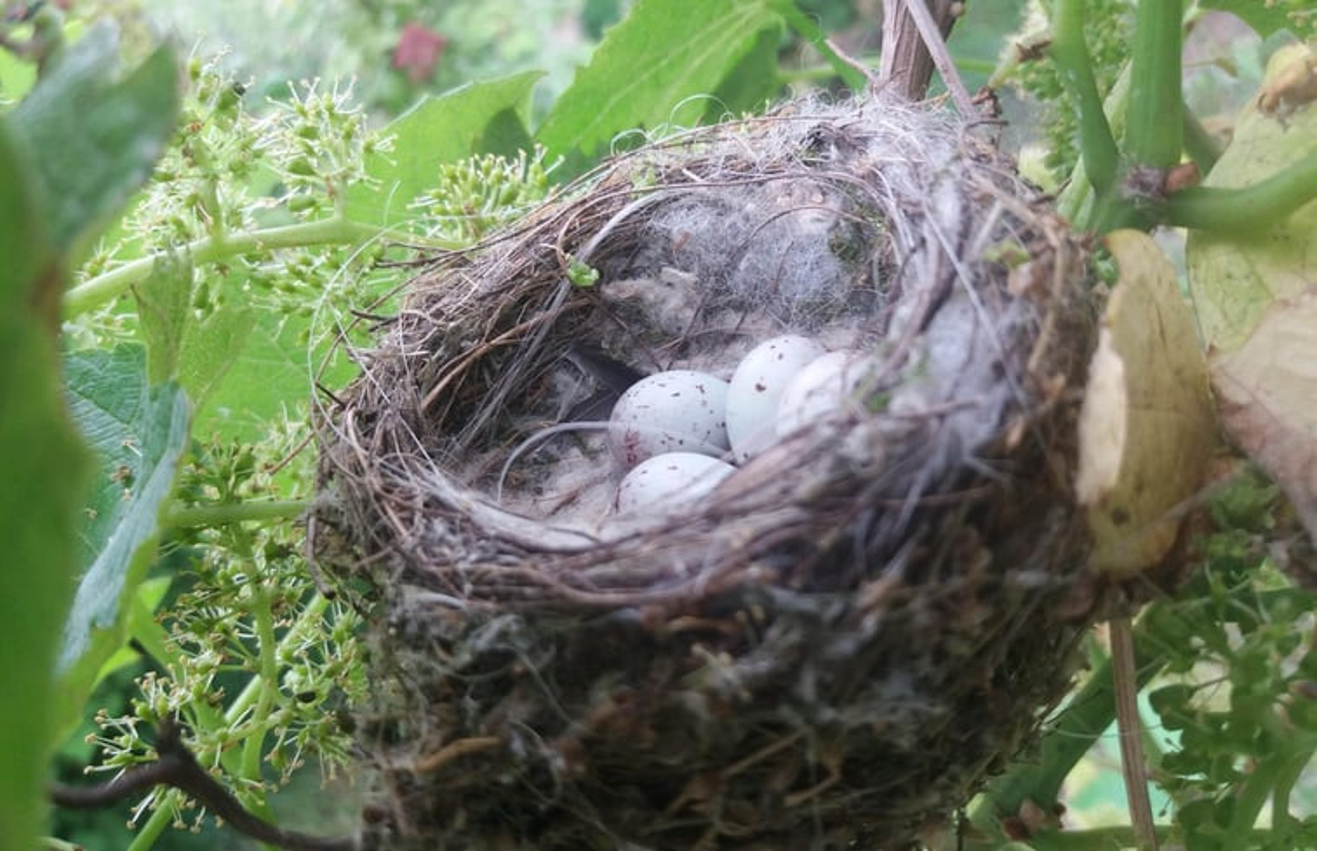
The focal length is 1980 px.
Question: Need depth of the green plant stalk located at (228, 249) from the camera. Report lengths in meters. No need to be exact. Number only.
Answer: 0.27

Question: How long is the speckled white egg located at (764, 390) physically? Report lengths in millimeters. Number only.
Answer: 20

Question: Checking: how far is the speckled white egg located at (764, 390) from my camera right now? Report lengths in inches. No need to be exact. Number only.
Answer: 11

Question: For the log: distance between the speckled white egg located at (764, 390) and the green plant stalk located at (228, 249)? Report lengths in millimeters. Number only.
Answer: 77

